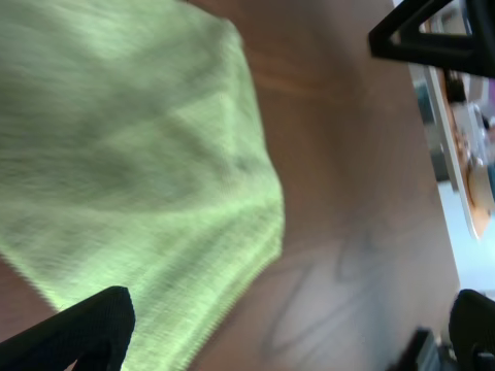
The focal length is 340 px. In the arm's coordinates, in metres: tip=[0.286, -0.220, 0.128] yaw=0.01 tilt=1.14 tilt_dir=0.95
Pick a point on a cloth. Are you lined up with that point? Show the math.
Cloth: pixel (110, 155)
Where the gripper would land if it went straight down: (73, 305)
Gap right in the image ≈ 0.001 m
Gap up in the image ≈ 0.087 m
Image right, in the arm's axes = (cos(yaw), sin(yaw)) = (cos(0.01), sin(0.01)) = (1.000, 0.010)
Image up, in the arm's axes = (-sin(yaw), cos(yaw)) = (-0.010, 1.000)
Move = gap right · image right + gap up · image up = 0.001 · (1.000, 0.010) + 0.087 · (-0.010, 1.000) = (0.000, 0.087) m
Target = tip + move = (0.286, -0.220) + (0.000, 0.087) = (0.286, -0.133) m
Length of the move = √(0.000² + 0.087²) = 0.087 m
Lined up (within 0.02 m)? 0.087 ≥ 0.02, so no
